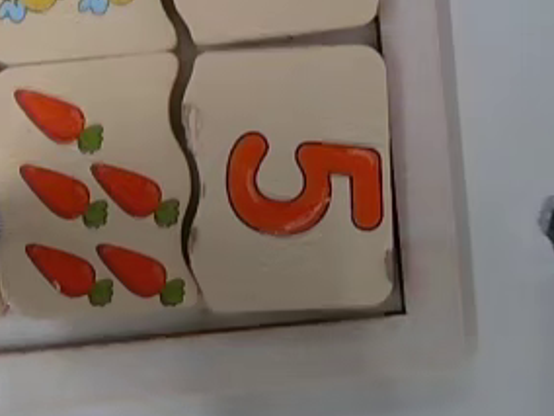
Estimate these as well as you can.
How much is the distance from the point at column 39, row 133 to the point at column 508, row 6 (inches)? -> My estimate is 3 in.
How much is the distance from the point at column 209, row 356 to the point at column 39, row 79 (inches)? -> My estimate is 2 in.
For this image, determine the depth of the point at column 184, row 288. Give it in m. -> 0.11 m.
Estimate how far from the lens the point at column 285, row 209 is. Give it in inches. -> 4 in.
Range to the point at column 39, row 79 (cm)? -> I'd say 10 cm.
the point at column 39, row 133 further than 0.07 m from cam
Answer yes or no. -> Yes
